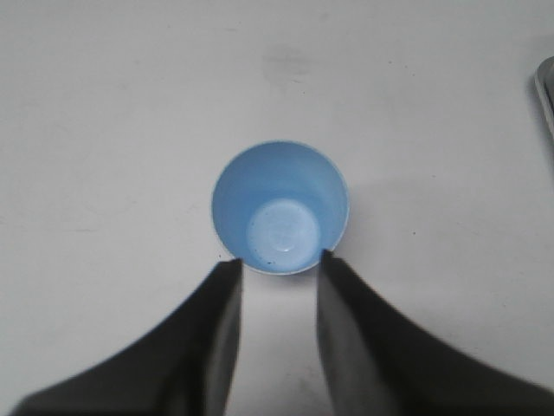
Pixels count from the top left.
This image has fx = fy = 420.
Estimate the distance that separates the surface at (506, 148) and the surface at (100, 373). In cm, please.
I'd say 32.3 cm.

Compared with the surface at (425, 91), is the surface at (100, 373) closer to the camera? (yes/no)
Yes

What distance separates the surface at (537, 41) from the surface at (425, 91)? In cm, please.
roughly 10.3 cm

Find the depth of the surface at (141, 171). In cm, please.
Looks like 32.2 cm.

Let me know whether the surface at (537, 41) is farther from the camera than 71 cm. (yes/no)
No

What's the distance to the surface at (526, 341) from the camera position? In cm, please.
That's 27.5 cm.

